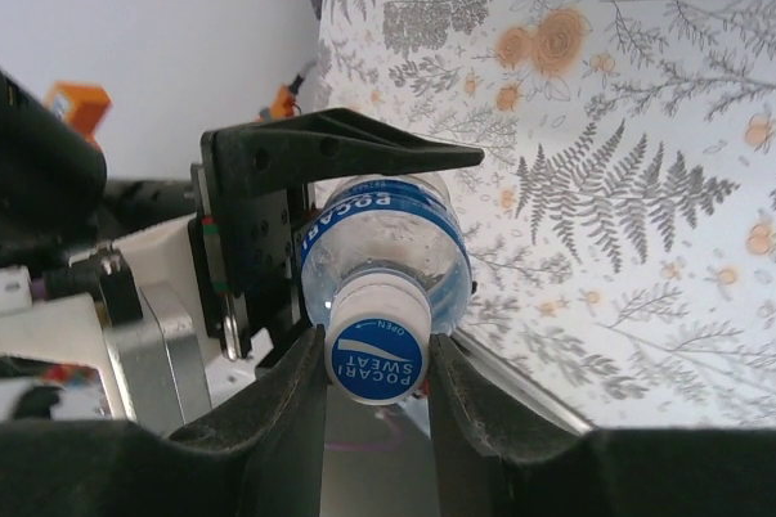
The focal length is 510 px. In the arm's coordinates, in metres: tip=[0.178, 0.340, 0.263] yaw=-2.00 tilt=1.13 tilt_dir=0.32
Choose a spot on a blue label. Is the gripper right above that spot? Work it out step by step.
Blue label: at (376, 354)
Spot straight below the gripper: (737, 275)
Offset right in the picture ≈ 0.012 m, after correcting for the viewing angle (in raw pixels, the point is left of the landing spot)
Offset up in the picture ≈ 0.000 m
Picture right, in the arm's axes = (cos(yaw), sin(yaw)) = (cos(-2.00), sin(-2.00)) = (-0.416, -0.909)
Picture up, in the arm's axes = (-sin(yaw), cos(yaw)) = (0.909, -0.416)
Move = offset right × picture right + offset up × picture up = 0.012 × (-0.416, -0.909) + 0.000 × (0.909, -0.416) = (-0.005, -0.011) m
Target = tip + move = (0.178, 0.340) + (-0.005, -0.011) = (0.173, 0.329) m
Length of the move = √((-0.005)² + (-0.011)²) = 0.012 m
Lined up (within 0.02 m)? 0.012 < 0.02, so yes
